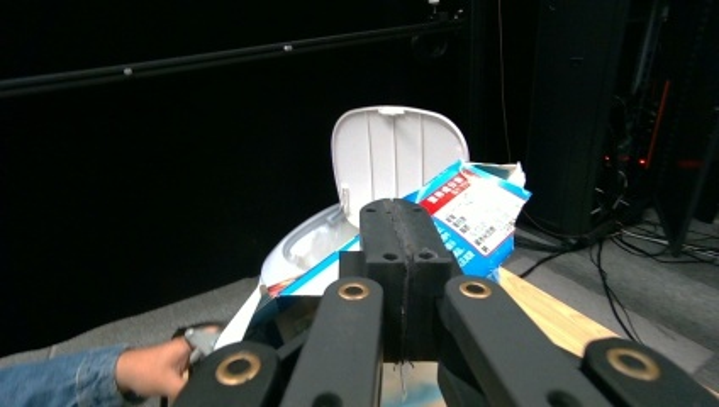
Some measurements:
Measured from the camera, the bin at 373,182 is 0.4 m away.
The estimated depth of the spot at 548,177 from the camera is 1.7 m.
In the real scene, the spot at 679,321 and the bin at 373,182 are separated by 1.6 m, point to point.
The scene depth at the spot at 633,183 is 1.8 m.
